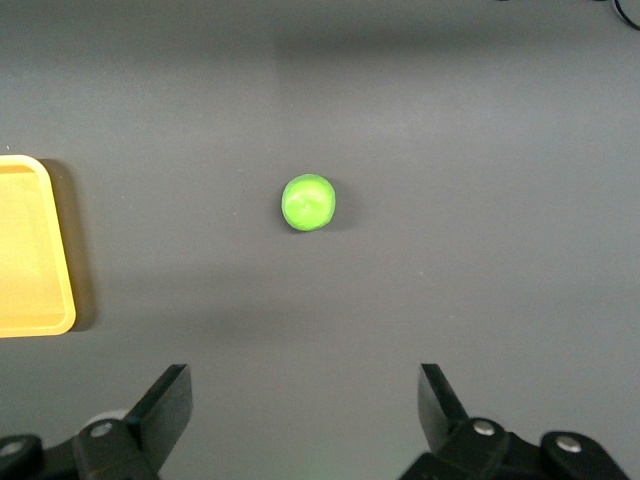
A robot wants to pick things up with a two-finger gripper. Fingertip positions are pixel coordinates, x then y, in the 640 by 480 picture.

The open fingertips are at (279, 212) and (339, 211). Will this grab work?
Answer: Yes

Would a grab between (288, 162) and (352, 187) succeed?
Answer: No

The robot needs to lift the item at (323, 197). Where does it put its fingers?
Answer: [[277, 189], [339, 215]]

